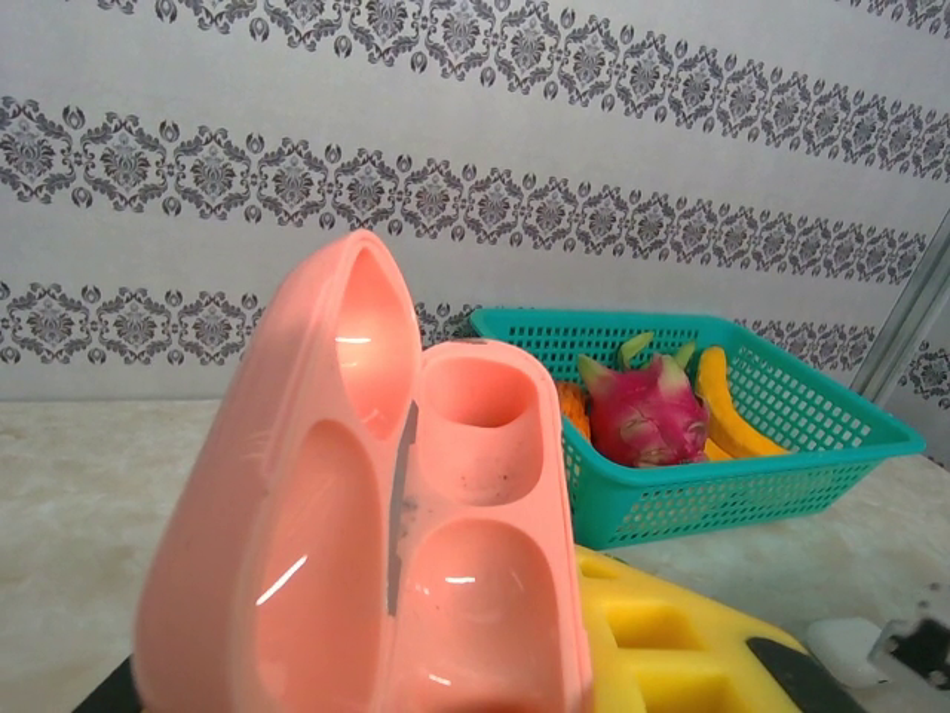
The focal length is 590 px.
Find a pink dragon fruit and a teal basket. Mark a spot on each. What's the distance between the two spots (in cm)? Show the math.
Pink dragon fruit: pixel (647, 419), depth ≈ 48.8 cm
Teal basket: pixel (836, 434), depth ≈ 56.3 cm
Difference in the image plane ≈ 21.0 cm
Depth difference = 56.3 − 48.8 = 7.5 cm
Straight-line distance = √(difference in the image plane² + depth difference²) = √(21.0² + 7.5²) = 22.3 cm
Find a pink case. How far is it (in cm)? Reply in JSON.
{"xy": [312, 609], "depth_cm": 6.3}
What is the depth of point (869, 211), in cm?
69.8
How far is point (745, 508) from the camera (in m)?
0.483
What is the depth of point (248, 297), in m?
0.506
